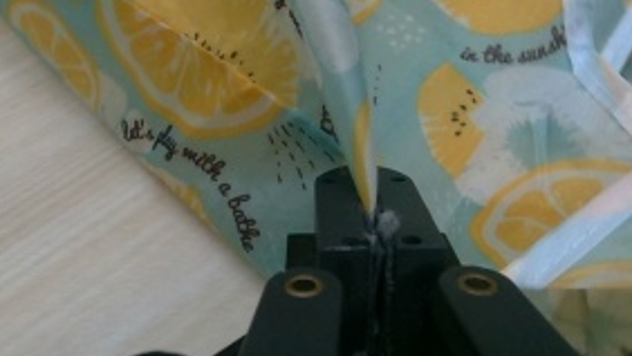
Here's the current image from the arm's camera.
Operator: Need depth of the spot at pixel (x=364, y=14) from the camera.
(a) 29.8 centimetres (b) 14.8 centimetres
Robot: (b) 14.8 centimetres
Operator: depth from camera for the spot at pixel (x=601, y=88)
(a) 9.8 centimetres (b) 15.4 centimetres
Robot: (b) 15.4 centimetres
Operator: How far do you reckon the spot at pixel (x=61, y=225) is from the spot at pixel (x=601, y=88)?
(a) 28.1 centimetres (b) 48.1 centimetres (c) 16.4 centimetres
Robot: (c) 16.4 centimetres
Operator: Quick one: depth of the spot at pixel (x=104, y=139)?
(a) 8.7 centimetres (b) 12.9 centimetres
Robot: (b) 12.9 centimetres
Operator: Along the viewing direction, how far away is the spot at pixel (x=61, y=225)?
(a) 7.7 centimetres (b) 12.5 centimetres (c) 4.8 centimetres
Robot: (b) 12.5 centimetres
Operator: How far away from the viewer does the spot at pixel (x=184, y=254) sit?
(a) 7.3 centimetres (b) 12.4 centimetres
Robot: (b) 12.4 centimetres
